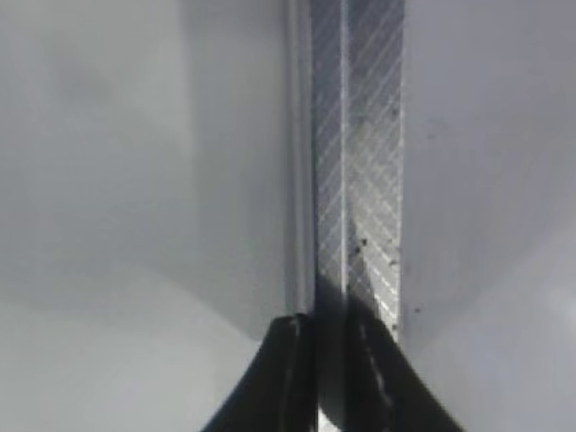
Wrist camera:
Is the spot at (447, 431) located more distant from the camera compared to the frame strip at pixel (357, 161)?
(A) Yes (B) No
B

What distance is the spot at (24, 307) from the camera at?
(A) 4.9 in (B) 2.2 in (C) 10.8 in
A

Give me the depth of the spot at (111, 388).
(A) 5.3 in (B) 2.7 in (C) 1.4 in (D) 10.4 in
A

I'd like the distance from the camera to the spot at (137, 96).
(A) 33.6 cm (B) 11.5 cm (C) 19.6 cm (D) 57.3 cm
B

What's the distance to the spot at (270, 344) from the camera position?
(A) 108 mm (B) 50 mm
A

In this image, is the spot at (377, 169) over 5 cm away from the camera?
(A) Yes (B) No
A

